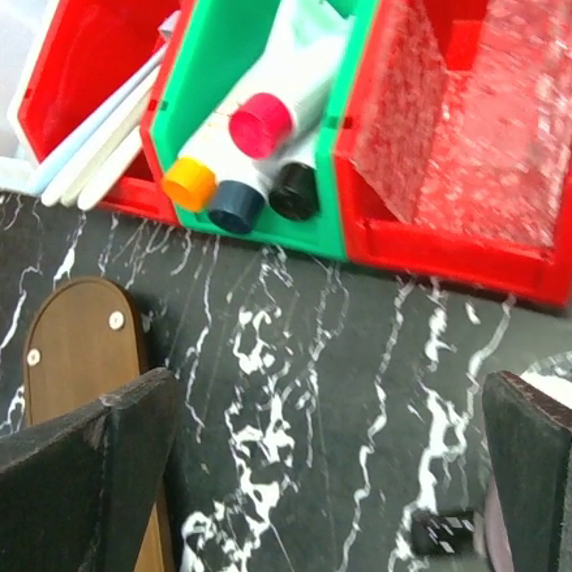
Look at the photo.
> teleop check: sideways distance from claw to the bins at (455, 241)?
58 mm right, more or less.
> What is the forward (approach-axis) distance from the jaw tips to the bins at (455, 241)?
About 125 mm, forward only.
